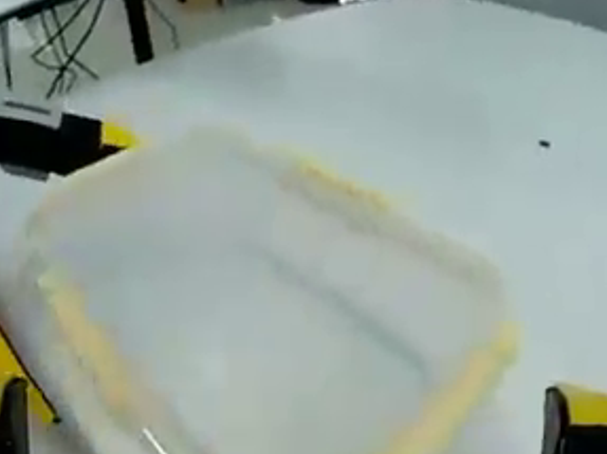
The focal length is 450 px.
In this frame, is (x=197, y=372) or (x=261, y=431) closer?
(x=261, y=431)

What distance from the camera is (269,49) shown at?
0.571 metres

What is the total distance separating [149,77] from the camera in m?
0.520

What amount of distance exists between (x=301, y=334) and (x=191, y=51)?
514 millimetres

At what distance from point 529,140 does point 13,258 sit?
0.405m

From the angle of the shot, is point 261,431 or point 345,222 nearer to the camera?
point 261,431

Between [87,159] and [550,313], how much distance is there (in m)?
0.251

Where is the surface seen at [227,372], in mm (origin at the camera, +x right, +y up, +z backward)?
(-33, -66, -191)

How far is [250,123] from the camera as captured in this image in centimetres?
38.5

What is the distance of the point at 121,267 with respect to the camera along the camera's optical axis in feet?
0.812

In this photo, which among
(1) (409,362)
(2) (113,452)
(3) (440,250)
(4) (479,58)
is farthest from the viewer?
(4) (479,58)

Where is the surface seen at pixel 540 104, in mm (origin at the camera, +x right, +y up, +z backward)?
(244, 120, -399)

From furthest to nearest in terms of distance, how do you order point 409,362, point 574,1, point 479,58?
point 574,1
point 479,58
point 409,362

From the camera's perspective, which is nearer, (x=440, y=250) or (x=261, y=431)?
(x=261, y=431)

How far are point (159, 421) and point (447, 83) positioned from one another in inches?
16.55

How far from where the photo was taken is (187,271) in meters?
0.243

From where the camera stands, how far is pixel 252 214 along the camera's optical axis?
0.922ft

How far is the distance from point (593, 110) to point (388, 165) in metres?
0.263

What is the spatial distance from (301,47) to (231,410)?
506 millimetres

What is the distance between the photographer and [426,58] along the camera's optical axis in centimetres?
51.4

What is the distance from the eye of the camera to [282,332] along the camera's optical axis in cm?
20.8

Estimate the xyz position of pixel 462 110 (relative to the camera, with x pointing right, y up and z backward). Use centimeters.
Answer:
(14.8, 10.5, -38.8)

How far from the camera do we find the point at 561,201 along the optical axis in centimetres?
27.2
